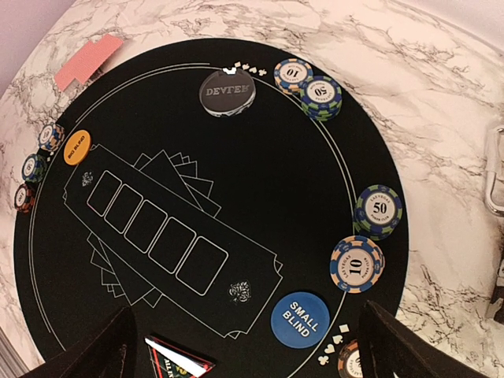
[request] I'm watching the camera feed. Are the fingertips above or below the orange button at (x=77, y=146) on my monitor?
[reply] Below
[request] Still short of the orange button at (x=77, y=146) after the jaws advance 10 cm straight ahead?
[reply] Yes
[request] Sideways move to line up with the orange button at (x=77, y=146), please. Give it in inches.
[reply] 8.5 in left
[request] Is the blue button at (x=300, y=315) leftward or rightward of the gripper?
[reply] Right
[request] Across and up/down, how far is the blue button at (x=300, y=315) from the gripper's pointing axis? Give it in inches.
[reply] 1.7 in right, 3.7 in down
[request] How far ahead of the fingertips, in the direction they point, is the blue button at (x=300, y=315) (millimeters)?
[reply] 74 mm
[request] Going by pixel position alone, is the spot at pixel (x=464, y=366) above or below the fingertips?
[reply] Below
